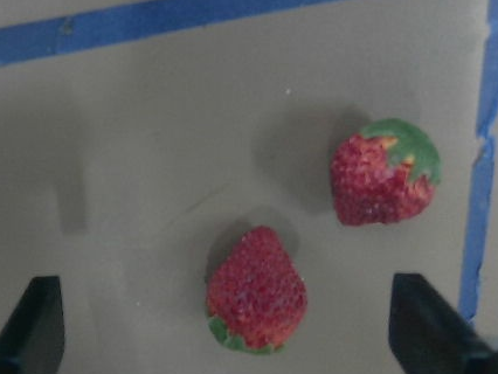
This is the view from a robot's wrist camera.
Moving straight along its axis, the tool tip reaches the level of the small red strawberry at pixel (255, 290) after 0.6 cm.
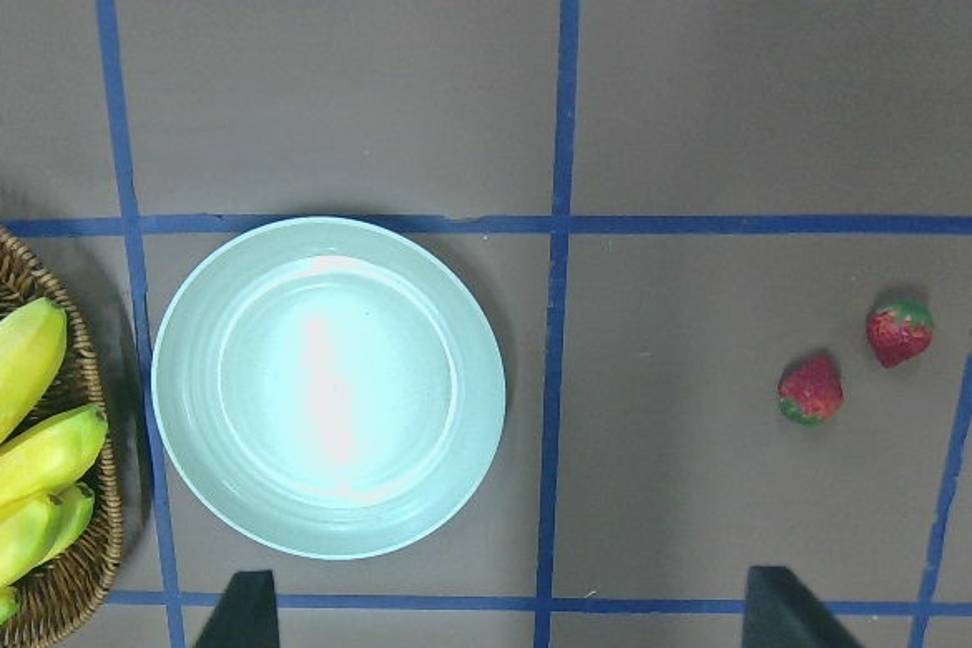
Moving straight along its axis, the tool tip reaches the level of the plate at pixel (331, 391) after 29.0 cm.
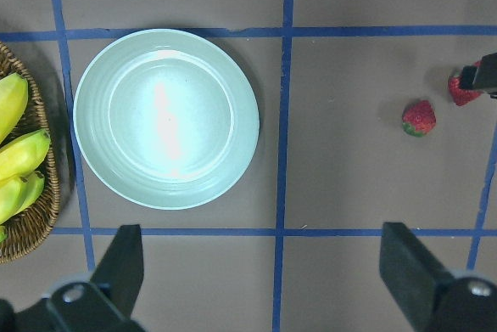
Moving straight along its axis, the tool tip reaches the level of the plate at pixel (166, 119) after 28.1 cm.
